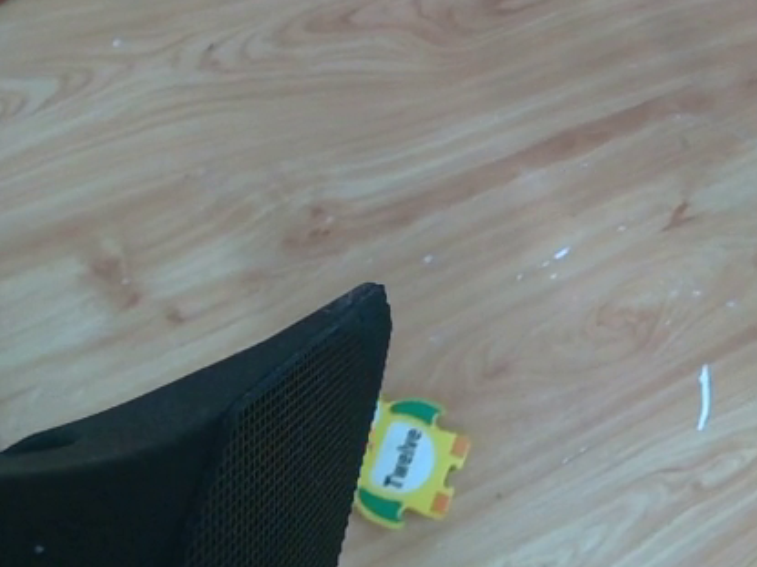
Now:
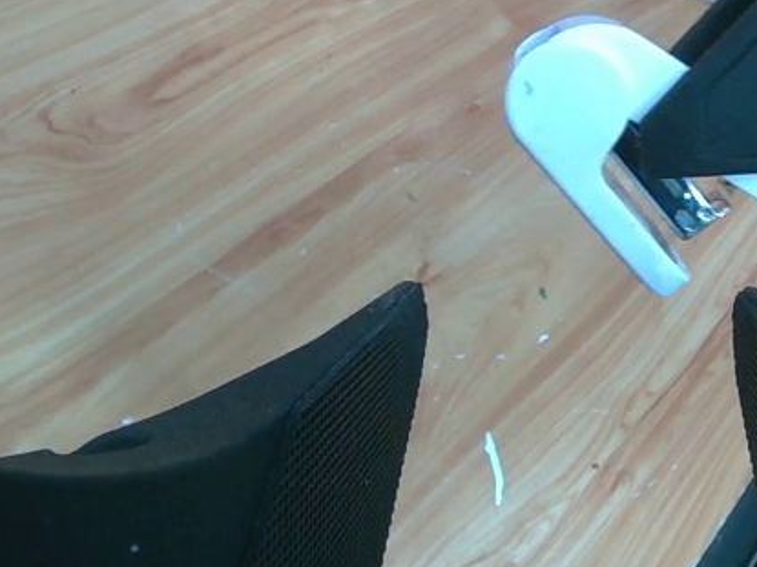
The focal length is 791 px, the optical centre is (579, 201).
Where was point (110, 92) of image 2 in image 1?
out of view
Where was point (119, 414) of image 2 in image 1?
[422, 253]
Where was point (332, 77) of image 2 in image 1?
[641, 24]
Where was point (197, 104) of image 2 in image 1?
[530, 20]
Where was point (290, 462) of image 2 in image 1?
on the gripper
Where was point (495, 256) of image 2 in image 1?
[745, 215]
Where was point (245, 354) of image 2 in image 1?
[525, 234]
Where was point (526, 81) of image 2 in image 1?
moved
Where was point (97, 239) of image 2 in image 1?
[435, 109]
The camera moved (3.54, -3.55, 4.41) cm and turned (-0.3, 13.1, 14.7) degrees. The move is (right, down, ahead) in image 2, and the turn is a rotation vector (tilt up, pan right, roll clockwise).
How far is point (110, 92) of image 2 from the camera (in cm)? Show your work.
Same point in image 1: out of view, so can't triangulate
Estimated depth ≈ 37.8 cm
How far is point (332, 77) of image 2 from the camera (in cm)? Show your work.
Same point in image 1: (641, 24)
Lens distortion: small
Without the rotation = (641, 24) rotated by (0.3, -13.1, -14.7) degrees = (412, 30)
Shift in x = 412 − 332 = 80 px
Pixels from centre = 412 − 579 = -167 px
Depth = (focal length × move right − pixels from centre × move ahead) ÷ shift = (791 × 3.54 − (-167) × 4.41) ÷ 80 = (2800.14 − (-736.47)) ÷ 80 = 3536.61 ÷ 80 = 44.2 cm
